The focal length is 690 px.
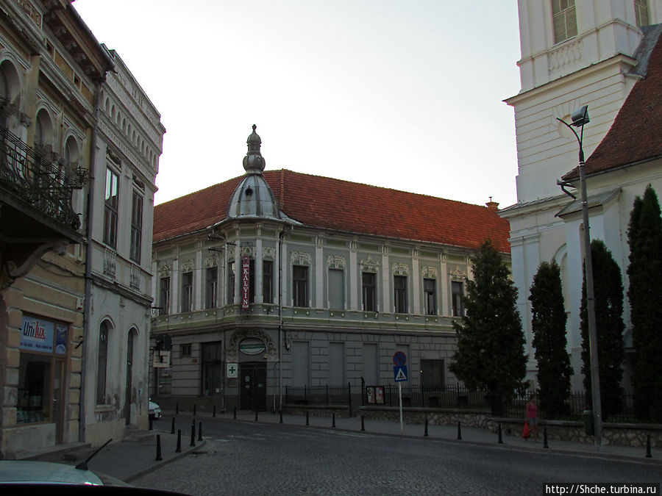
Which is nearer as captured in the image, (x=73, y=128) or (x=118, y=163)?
(x=73, y=128)

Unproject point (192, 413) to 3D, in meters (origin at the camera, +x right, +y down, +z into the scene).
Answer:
(-7.76, 9.26, 38.47)

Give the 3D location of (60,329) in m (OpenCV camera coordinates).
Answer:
(-6.24, 1.89, 15.88)

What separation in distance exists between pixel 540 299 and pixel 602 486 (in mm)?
11674

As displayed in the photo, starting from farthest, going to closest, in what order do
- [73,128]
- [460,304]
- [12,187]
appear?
1. [460,304]
2. [73,128]
3. [12,187]

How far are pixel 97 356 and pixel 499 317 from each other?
47.6 feet

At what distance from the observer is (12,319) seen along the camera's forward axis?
1327 centimetres

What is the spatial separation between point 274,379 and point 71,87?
23676 mm

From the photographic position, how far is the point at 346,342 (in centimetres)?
3966

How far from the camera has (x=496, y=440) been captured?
70.4 ft

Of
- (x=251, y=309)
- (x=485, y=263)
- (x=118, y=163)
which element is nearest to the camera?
(x=118, y=163)

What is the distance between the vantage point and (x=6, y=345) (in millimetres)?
13008

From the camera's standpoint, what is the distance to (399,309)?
42531mm

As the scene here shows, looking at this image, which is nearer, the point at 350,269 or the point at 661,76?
the point at 661,76

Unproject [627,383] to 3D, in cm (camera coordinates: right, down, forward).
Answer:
(978, 447, 2270)

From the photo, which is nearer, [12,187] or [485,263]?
[12,187]

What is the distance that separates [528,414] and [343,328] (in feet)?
63.3

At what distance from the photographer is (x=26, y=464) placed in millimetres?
3250

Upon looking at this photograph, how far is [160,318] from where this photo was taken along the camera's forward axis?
4306cm

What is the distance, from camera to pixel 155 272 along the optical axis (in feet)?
144

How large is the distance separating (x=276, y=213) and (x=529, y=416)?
69.2ft

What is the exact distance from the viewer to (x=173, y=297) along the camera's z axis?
4228 cm

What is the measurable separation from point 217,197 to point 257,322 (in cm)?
1106
